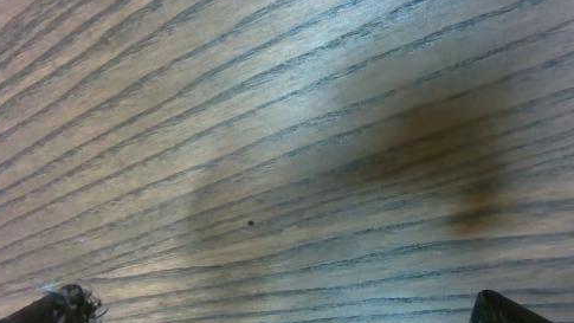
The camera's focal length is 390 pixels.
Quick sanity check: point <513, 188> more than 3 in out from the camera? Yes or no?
yes

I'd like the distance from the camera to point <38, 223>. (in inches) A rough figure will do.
6 in

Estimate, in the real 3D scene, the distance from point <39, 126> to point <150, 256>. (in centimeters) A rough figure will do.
7 cm

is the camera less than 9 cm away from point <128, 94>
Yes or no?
no

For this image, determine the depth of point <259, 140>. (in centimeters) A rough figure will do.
13 cm

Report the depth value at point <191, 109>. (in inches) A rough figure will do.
5 in

